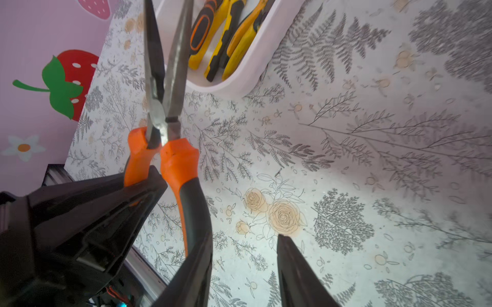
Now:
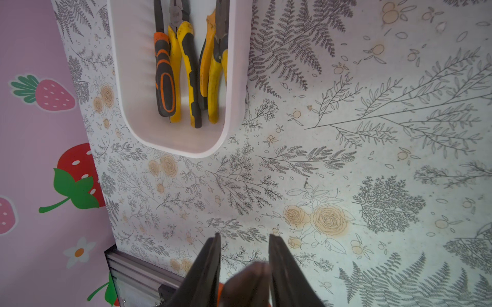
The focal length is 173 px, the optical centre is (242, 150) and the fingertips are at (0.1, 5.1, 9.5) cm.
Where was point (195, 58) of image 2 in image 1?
[237, 21]
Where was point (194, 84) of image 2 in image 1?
[224, 40]
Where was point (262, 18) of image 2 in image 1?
[305, 19]
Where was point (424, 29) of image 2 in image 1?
[423, 83]
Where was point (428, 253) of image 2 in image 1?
[358, 285]
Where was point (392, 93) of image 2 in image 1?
[382, 123]
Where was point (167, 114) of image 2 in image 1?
[189, 51]
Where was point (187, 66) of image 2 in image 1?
[227, 24]
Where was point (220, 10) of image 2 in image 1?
out of view
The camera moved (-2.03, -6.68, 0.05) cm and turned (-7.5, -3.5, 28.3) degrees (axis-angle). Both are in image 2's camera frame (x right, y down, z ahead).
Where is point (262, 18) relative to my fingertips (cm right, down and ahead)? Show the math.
In image 1: (305, 19)
Lens distortion: small
With the camera's turn undone = (305, 19) rotated by (7.5, 3.5, -28.3) degrees = (239, -42)
Disparity in y = -42 - 18 = -60 px
Pixels from centre = -42 - 150 = -192 px
Depth = (focal length * move down - pixels from centre * move ahead) / disparity = (173 * (-6.68) - (-192) * 0.05) / (-60) = (-1155.64 - (-9.6)) / (-60) = -1146.04 / (-60) = 19.1 cm
Right of the camera ≈ 2.3 cm
Down from the camera ≈ -13.6 cm
From the fingertips = (right, down, depth) - fingertips = (2.3, -13.6, 19.1) - (0.1, 5.1, 9.5) = (2.2, -18.7, 9.6) cm
If I closed now, would that point be between the fingertips? no
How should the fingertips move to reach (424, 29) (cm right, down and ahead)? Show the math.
In image 1: (423, 83)
Lens distortion: small
With the camera's turn undone = (423, 83) rotated by (7.5, 3.5, -28.3) degrees = (397, -46)
Disparity in y = -46 - 29 = -75 px
Pixels from centre = -46 - 150 = -196 px
Depth = (focal length * move down - pixels from centre * move ahead) / disparity = (173 * (-6.68) - (-196) * 0.05) / (-75) = (-1155.64 - (-9.8)) / (-75) = -1145.84 / (-75) = 15.3 cm
Right of the camera ≈ 16.2 cm
Down from the camera ≈ -10.0 cm
From the fingertips = (right, down, depth) - fingertips = (16.2, -10.0, 15.3) - (0.1, 5.1, 9.5) = (16.1, -15.1, 5.8) cm
If I closed now, would that point be between the fingertips? no
